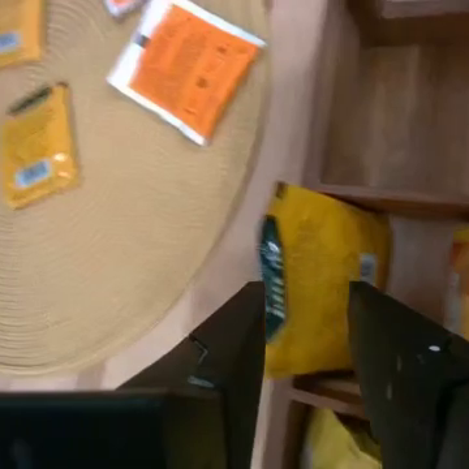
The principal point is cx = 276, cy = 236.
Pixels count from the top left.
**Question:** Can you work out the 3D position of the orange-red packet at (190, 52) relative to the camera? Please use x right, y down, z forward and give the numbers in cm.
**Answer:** [-4.6, -10.1, 23.7]

